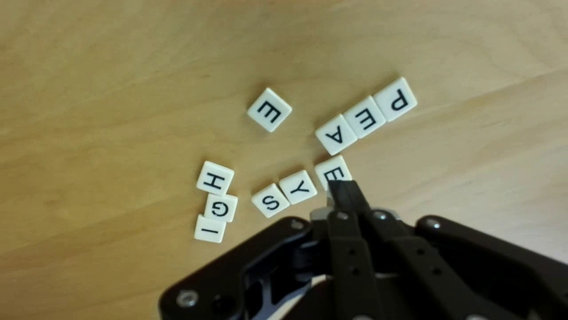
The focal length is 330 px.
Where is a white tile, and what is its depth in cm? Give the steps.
Position in the image: (395, 99)
Opposite edges: (380, 109), (410, 90)
Size in pixels = √((410 − 380)² + (109 − 90)²) = 36 px
Real size ≈ 1.9 cm
Depth = focal length × real size ÷ size in pixels = 330 × 1.9 ÷ 36 = 17.4 cm
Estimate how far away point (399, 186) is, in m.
0.21
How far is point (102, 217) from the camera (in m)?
0.21
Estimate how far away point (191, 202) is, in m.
0.21
